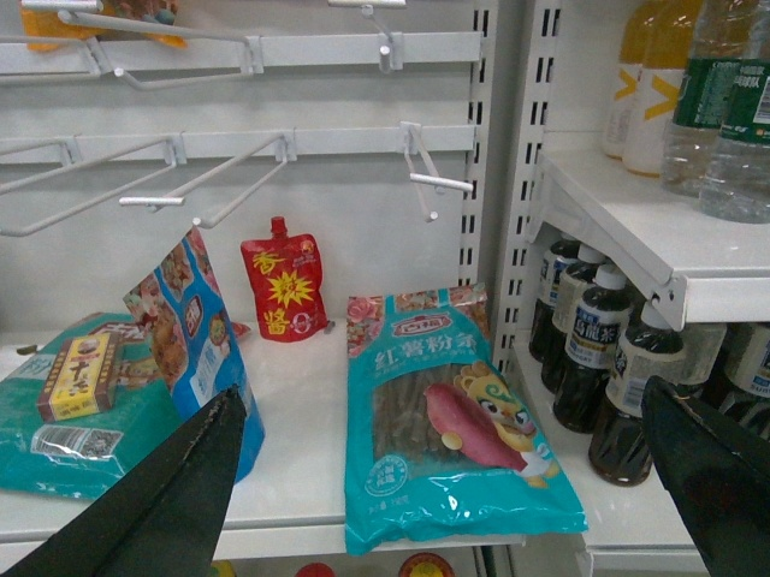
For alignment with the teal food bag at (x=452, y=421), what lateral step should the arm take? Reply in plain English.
Measured sideways from the fingers, the position of the teal food bag at (x=452, y=421) is 0.049 meters to the right.
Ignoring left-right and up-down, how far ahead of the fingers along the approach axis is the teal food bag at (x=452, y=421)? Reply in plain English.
In the pointing direction, the distance still to close between the jaws and the teal food bag at (x=452, y=421) is 0.268 meters.
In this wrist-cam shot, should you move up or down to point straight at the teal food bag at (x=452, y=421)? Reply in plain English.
In the camera picture, the jaws need to travel toward the teal food bag at (x=452, y=421) by going down.
